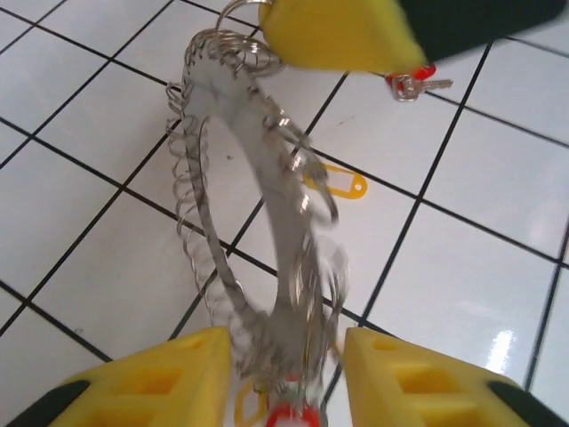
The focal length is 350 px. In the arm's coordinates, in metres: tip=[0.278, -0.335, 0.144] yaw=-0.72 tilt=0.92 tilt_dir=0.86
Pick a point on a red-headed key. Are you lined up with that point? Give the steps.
Red-headed key: pixel (418, 82)
Spot straight below the gripper: (289, 369)
Error right in the picture ~ 0.112 m
Error up in the picture ~ 0.226 m
Picture right, in the arm's axes = (cos(yaw), sin(yaw)) = (cos(-0.72), sin(-0.72)) = (0.752, -0.659)
Picture up, in the arm's axes = (-sin(yaw), cos(yaw)) = (0.659, 0.752)
Move = error right * picture right + error up * picture up = 0.112 * (0.752, -0.659) + 0.226 * (0.659, 0.752) = (0.233, 0.096) m
Goal = tip + move = (0.278, -0.335) + (0.233, 0.096) = (0.511, -0.239) m
Distance to move = sqrt(0.233**2 + 0.096**2) = 0.252 m
Lined up (within 0.02 m)? 0.252 >= 0.02, so no
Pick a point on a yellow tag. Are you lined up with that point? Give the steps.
Yellow tag: pixel (342, 185)
Spot straight below the gripper: (289, 369)
Error right in the picture ~ 0.041 m
Error up in the picture ~ 0.126 m
Picture right, in the arm's axes = (cos(yaw), sin(yaw)) = (cos(-0.72), sin(-0.72)) = (0.752, -0.659)
Picture up, in the arm's axes = (-sin(yaw), cos(yaw)) = (0.659, 0.752)
Move = error right * picture right + error up * picture up = 0.041 * (0.752, -0.659) + 0.126 * (0.659, 0.752) = (0.114, 0.068) m
Goal = tip + move = (0.278, -0.335) + (0.114, 0.068) = (0.392, -0.267) m
Distance to move = sqrt(0.114**2 + 0.068**2) = 0.133 m
Lined up (within 0.02 m)? 0.133 >= 0.02, so no
